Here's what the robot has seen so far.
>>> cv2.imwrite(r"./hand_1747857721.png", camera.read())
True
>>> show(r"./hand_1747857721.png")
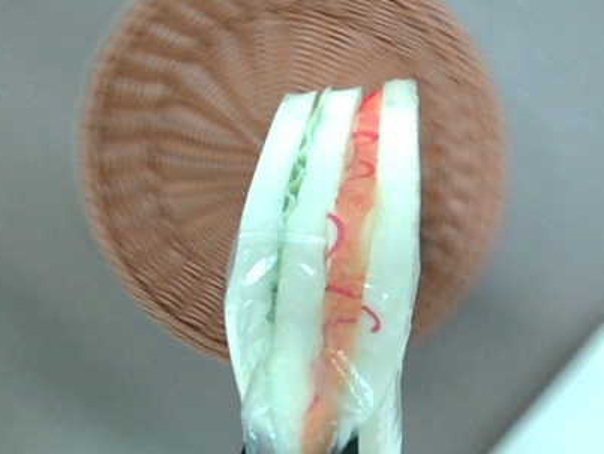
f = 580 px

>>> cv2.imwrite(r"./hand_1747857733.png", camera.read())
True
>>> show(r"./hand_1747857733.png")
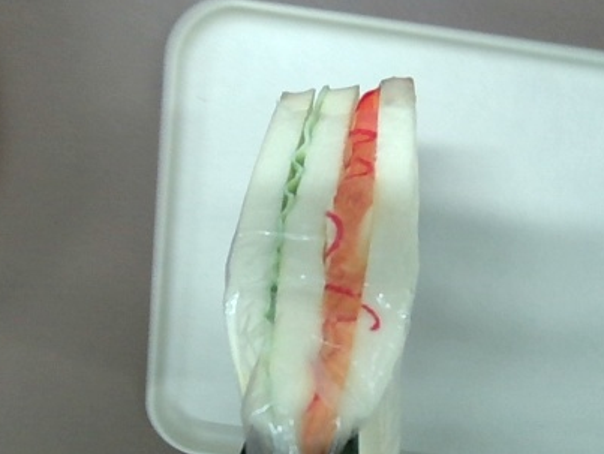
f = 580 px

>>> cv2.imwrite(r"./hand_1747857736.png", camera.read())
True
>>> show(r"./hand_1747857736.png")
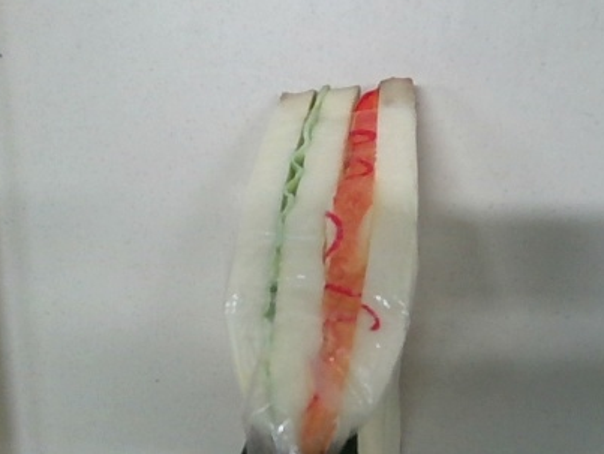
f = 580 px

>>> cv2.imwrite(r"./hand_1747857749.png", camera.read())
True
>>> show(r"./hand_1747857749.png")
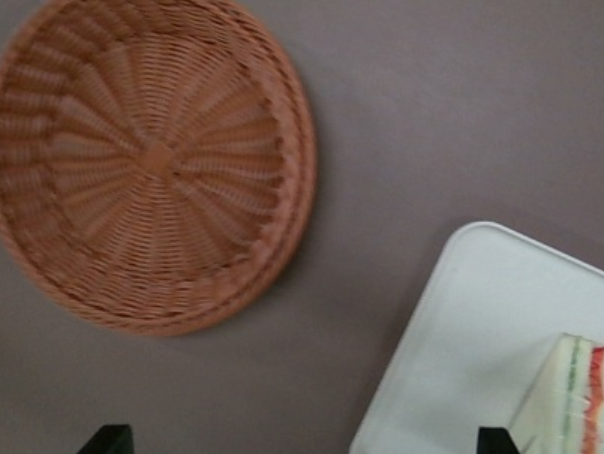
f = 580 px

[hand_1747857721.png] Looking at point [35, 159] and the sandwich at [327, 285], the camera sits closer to the sandwich at [327, 285].
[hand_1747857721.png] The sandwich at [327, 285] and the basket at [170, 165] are 33cm apart.
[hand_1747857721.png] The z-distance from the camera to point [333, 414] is 13cm.
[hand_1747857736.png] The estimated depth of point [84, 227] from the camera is 23cm.
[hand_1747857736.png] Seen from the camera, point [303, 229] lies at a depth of 16cm.
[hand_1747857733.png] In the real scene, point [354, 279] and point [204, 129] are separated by 20cm, point to point.
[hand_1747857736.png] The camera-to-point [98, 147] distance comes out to 23cm.
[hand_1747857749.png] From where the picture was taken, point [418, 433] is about 51cm away.
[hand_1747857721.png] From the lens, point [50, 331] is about 52cm away.
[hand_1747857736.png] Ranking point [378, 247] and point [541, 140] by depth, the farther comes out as point [541, 140].
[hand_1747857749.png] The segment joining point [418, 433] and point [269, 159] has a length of 28cm.
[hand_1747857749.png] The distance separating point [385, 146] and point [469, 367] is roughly 21cm.
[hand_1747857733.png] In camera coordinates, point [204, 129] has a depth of 33cm.
